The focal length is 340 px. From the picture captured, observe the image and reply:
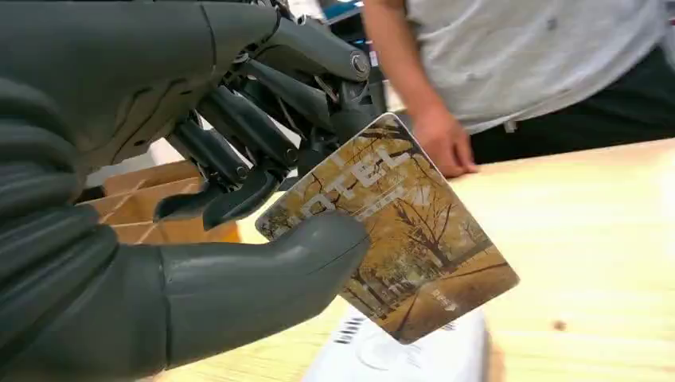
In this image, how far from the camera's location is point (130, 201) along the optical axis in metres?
0.36

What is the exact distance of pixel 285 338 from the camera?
0.906 feet

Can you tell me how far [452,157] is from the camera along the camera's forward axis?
19.53 inches

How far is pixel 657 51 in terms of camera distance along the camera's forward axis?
0.43 m

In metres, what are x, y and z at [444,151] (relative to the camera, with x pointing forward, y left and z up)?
(0.490, -0.141, 0.065)

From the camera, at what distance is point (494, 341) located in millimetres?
211

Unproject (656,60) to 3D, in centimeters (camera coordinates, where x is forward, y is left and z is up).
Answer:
(43.6, -39.8, 17.6)

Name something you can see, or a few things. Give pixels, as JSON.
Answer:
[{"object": "card", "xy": [390, 231]}]

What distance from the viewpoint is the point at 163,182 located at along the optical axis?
0.36 metres

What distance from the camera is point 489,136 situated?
53.2 cm

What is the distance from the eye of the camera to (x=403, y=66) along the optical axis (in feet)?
1.71
